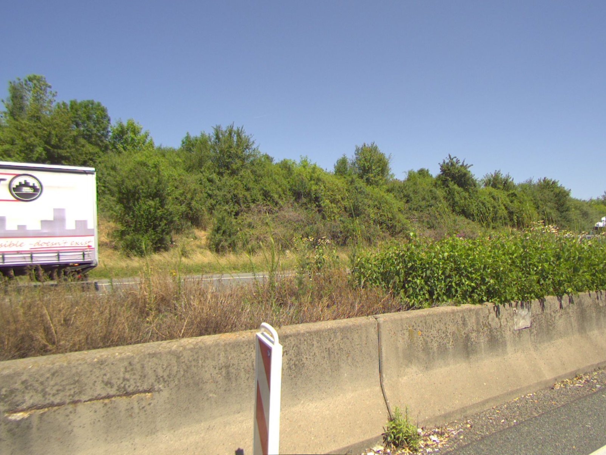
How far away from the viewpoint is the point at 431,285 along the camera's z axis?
3.65 metres

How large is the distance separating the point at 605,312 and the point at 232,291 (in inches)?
343

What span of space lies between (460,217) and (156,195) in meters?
31.5

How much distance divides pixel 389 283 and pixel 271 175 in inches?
1088

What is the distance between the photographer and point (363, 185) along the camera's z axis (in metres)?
34.0

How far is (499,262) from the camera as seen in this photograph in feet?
13.1

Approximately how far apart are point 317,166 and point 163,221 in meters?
15.4

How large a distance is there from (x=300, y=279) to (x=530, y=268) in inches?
107

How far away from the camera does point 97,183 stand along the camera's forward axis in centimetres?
1210

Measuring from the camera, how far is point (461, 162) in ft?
138

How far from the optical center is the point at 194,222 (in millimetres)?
26663

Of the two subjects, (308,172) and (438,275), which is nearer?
(438,275)

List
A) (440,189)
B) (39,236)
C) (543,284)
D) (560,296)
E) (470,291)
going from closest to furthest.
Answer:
(470,291), (543,284), (560,296), (39,236), (440,189)

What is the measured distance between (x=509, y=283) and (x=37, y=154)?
25.8 metres

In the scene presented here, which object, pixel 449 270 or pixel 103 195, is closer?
pixel 449 270

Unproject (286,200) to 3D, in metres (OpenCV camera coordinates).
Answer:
(-1.33, -2.16, 30.94)

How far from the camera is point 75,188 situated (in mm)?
11794

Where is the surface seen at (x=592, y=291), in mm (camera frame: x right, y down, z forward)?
(3638, 768, 4602)

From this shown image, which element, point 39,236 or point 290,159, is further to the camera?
point 290,159

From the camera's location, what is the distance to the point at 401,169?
41436mm

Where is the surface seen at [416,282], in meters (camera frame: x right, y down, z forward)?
(1.14, 0.52, 3.71)

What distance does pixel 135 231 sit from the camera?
12.6 m

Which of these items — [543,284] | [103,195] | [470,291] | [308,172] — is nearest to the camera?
[470,291]
